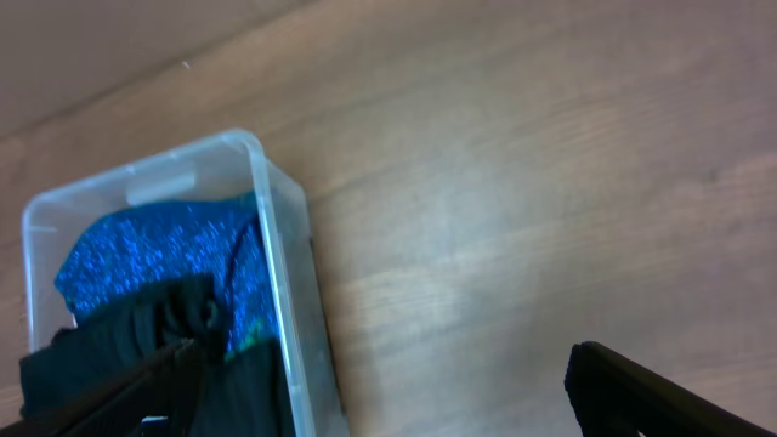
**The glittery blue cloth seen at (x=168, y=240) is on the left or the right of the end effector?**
The glittery blue cloth? left.

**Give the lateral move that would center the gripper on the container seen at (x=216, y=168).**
Just about 17.8 cm left.

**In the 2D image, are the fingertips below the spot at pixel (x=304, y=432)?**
No.

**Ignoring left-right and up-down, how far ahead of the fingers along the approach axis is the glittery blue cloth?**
26.4 cm in the pointing direction.

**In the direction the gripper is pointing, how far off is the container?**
32.2 cm forward.

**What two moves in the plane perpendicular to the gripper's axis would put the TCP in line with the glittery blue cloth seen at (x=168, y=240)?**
Go 21.3 cm left and 10.8 cm down.

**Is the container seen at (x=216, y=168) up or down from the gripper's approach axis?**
It's down.

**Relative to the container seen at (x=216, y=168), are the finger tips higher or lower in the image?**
The finger tips are lower in the image.

